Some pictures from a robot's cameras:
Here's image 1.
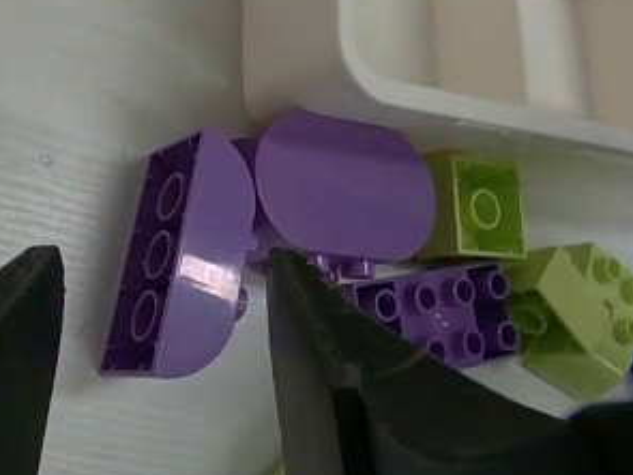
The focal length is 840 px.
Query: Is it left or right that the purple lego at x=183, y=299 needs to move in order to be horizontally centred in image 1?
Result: right
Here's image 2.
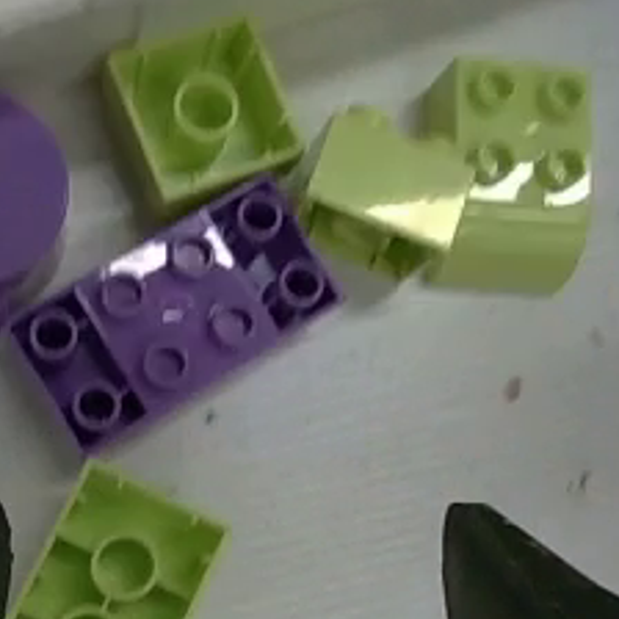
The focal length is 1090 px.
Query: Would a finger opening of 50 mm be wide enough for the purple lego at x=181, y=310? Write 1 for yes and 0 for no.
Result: 1
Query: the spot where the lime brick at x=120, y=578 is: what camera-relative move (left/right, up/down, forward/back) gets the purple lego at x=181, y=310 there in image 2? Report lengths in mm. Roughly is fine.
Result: left: 11 mm, then down: 53 mm, then back: 8 mm
